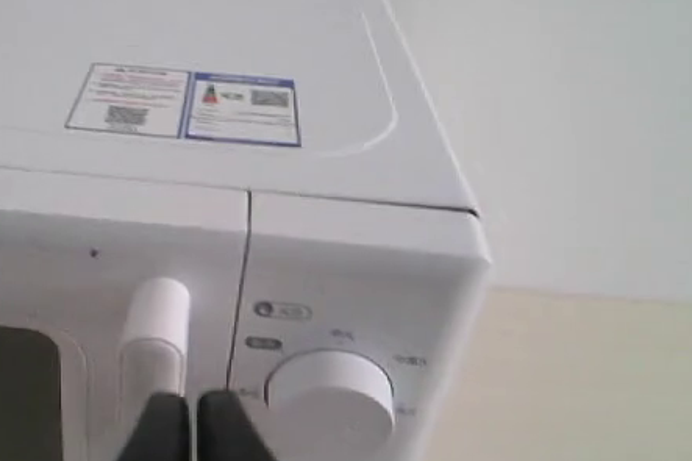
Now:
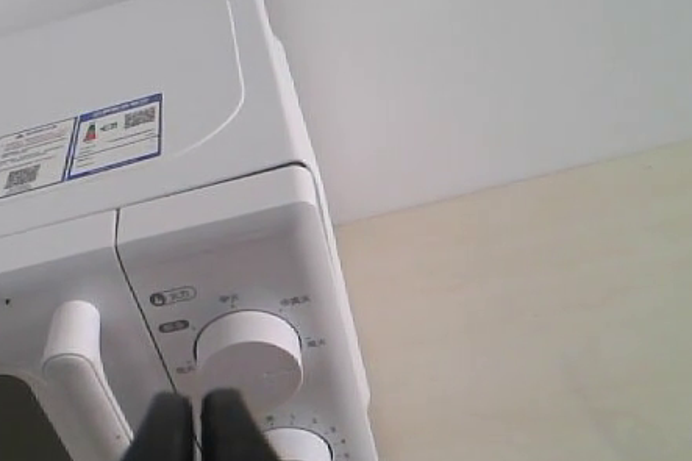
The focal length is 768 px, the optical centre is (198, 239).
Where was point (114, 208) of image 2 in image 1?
[246, 190]
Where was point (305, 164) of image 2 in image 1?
[478, 217]
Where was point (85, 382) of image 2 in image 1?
[168, 378]
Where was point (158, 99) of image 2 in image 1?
[290, 86]
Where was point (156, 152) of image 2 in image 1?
[295, 143]
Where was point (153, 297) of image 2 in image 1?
[260, 305]
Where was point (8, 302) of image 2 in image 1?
[94, 254]
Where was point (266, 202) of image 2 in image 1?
[435, 243]
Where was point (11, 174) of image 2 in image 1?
[112, 108]
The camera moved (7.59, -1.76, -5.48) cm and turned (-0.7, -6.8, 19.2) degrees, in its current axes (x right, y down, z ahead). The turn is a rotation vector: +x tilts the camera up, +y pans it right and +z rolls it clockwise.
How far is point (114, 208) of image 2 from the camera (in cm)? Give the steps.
Match in image 1: (246, 190)
Lens distortion: small
With the camera's turn undone = (246, 190) rotated by (0.7, 6.8, -19.2) degrees = (316, 151)
Disparity in x = 316 − 114 = 202 px
Pixels from centre = 316 − 198 = 118 px
Depth = (focal length × move right − pixels from centre × move ahead) / disparity = (768 × 7.59 − 118 × (-5.48)) / 202 = (5829.12 − (-646.64)) / 202 = 6475.76 / 202 = 32.1 cm
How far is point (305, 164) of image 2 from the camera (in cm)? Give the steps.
Match in image 1: (478, 217)
Lens distortion: small
With the camera's turn undone = (478, 217) rotated by (0.7, 6.8, -19.2) degrees = (559, 95)
Disparity in x = 559 − 305 = 254 px
Pixels from centre = 559 − 198 = 361 px
Depth = (focal length × move right − pixels from centre × move ahead) / disparity = (768 × 7.59 − 361 × (-5.48)) / 254 = (5829.12 − (-1978.28)) / 254 = 7807.4 / 254 = 30.7 cm
